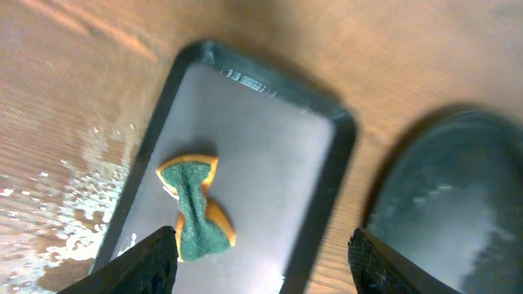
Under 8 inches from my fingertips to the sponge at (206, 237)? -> Yes.
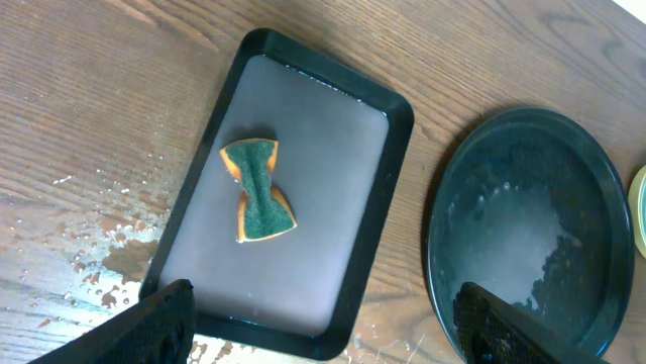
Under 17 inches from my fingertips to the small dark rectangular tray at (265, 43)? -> Yes.
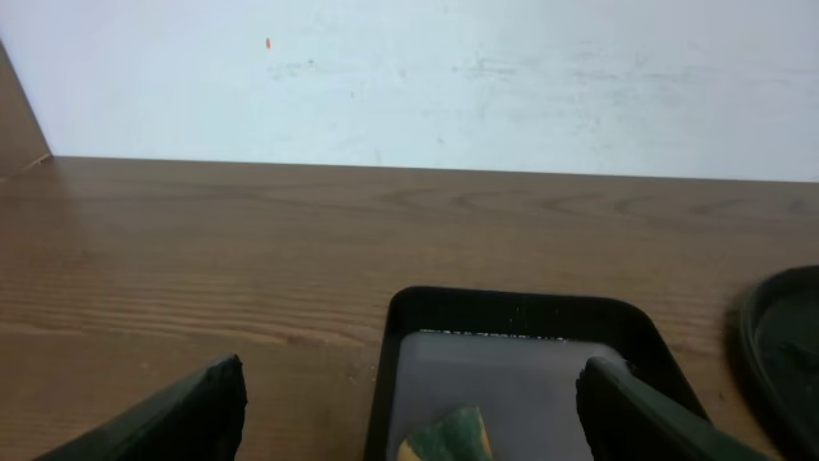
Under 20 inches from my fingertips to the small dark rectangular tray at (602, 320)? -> Yes.
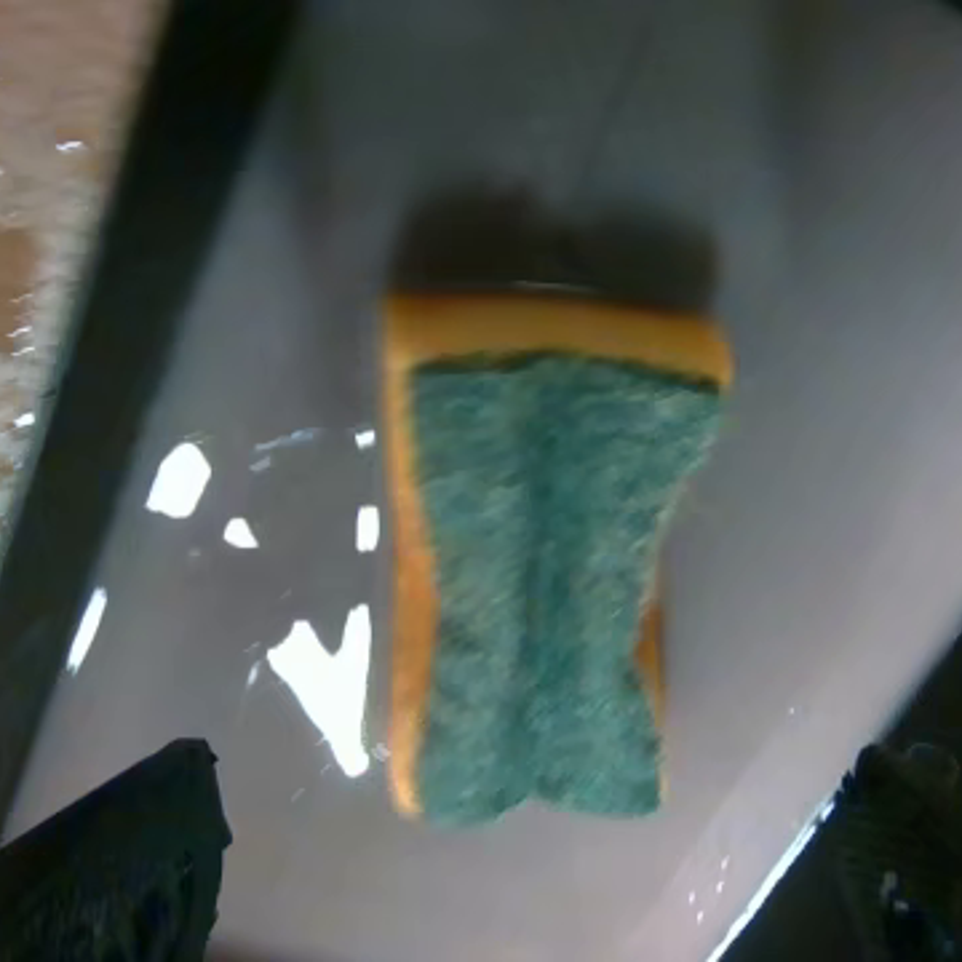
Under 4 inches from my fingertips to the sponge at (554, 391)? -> Yes.
